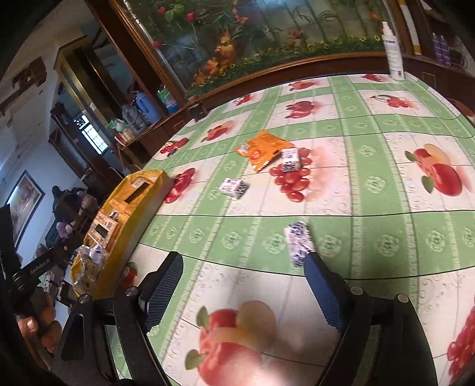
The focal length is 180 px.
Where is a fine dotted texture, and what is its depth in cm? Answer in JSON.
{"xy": [165, 292], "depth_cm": 8.3}
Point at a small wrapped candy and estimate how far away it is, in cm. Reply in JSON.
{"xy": [298, 242], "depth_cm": 13.7}
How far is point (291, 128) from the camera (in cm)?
28.3
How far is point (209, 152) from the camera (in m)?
0.357
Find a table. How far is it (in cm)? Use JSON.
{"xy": [371, 190], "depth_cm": 14.8}
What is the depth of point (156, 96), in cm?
129.6
